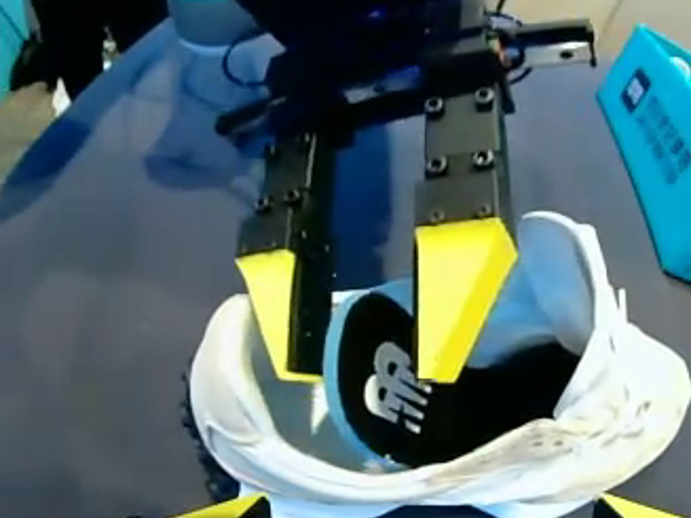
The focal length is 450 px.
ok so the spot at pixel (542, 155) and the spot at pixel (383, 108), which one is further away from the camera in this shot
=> The spot at pixel (542, 155)
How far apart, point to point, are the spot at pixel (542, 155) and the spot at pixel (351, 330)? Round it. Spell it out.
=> Fifteen inches
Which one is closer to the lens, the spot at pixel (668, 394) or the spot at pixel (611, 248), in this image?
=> The spot at pixel (668, 394)
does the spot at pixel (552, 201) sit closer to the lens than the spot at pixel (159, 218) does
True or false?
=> False
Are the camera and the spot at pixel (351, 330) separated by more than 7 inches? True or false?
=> False
